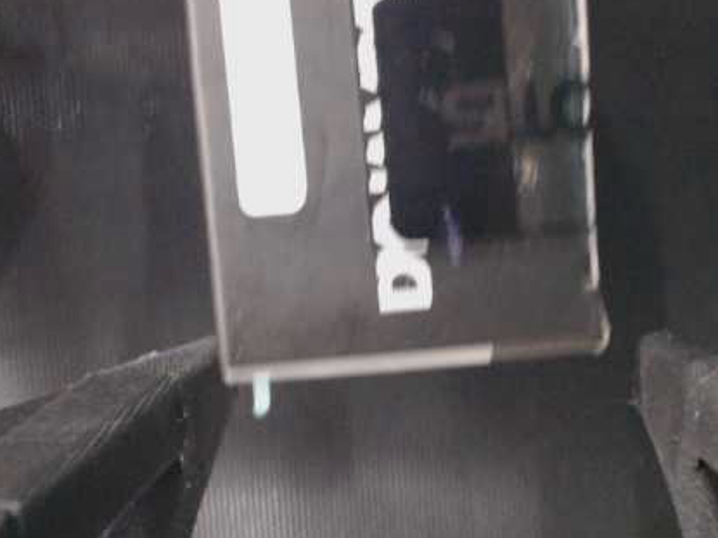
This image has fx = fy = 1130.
What depth does the camera see pixel (440, 225) at? Roughly is fine. Spell it out. six inches
Does the gap between the lens and pixel (175, 244) exceed 5 inches? (yes/no) yes
Need the closer of pixel (144, 256) and pixel (205, 51) to the camera. pixel (205, 51)
Order pixel (170, 267) and pixel (262, 154) by distance to the camera: which is closest? pixel (262, 154)
